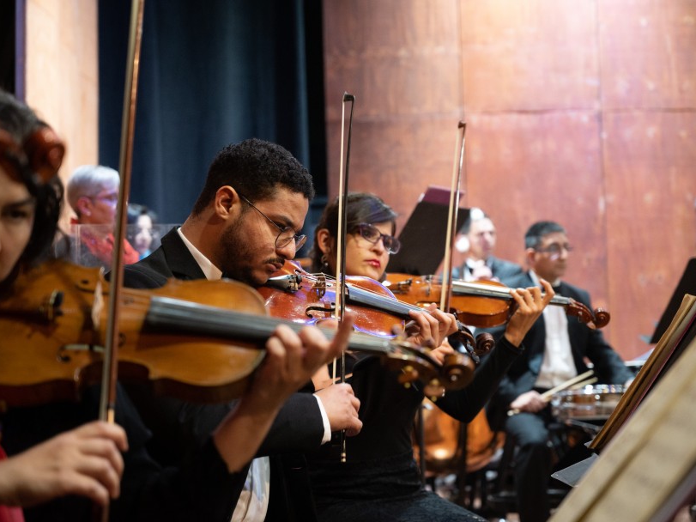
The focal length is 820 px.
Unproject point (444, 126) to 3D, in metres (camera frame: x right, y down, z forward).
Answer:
(0.72, -1.00, 6.11)

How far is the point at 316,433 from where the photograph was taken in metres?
1.56

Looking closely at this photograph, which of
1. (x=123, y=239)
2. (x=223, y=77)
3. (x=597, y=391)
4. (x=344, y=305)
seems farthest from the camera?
(x=223, y=77)

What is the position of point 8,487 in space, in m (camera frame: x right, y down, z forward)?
(-0.40, 0.26, 0.97)

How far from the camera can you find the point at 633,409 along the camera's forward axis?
5.02ft

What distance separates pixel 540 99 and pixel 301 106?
182cm

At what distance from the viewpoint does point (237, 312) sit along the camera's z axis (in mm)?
1225

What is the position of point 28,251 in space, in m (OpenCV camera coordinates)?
(-0.48, -0.01, 1.23)

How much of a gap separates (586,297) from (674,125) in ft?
7.13

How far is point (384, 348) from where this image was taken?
1308mm

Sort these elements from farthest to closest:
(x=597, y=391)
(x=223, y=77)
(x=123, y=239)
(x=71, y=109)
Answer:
(x=223, y=77)
(x=71, y=109)
(x=597, y=391)
(x=123, y=239)

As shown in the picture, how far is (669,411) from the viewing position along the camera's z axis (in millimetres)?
937

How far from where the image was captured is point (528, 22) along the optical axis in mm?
6152

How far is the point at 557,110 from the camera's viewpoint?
6.16 m

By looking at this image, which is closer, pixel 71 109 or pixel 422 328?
pixel 422 328

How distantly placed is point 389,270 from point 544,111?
11.0 feet

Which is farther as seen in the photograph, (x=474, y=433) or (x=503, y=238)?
(x=503, y=238)

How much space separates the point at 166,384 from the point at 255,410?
0.14 meters

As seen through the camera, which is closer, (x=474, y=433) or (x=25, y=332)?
(x=25, y=332)

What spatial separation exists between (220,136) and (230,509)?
450 cm

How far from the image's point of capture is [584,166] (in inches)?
242

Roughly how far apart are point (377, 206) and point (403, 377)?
5.65 feet

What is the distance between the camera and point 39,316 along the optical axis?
46.3 inches
